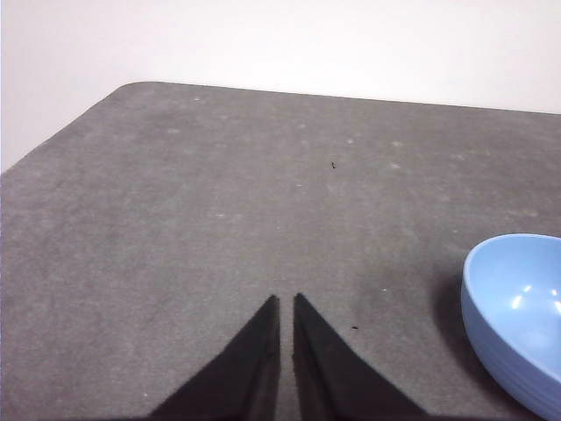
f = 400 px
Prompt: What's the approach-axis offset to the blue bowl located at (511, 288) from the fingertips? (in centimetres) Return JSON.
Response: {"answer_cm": 14.2}

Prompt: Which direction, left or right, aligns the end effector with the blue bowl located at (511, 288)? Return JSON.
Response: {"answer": "right"}

